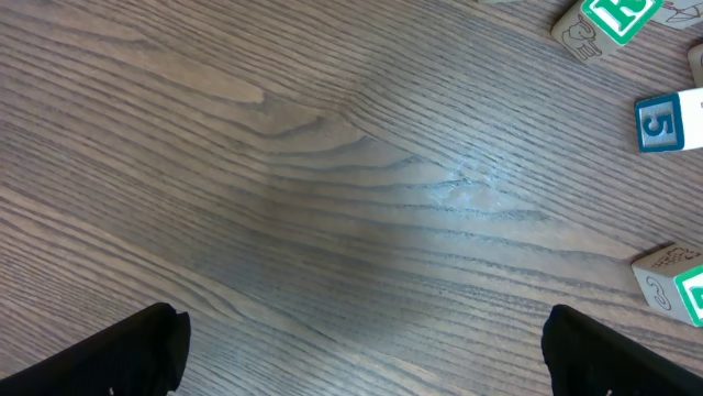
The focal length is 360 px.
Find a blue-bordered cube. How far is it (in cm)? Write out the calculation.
Location: (667, 114)
Edge pixels: (668, 95), (673, 149)
Apparent size = sqrt((673 - 668)**2 + (149 - 95)**2) = 54 px
Real size ~ 2.9 cm
Distance = focal length * real size / apparent size = 360 * 2.9 / 54 = 19.3 cm
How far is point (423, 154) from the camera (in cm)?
21.6
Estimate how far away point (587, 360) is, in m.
0.07
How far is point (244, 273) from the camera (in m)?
0.23
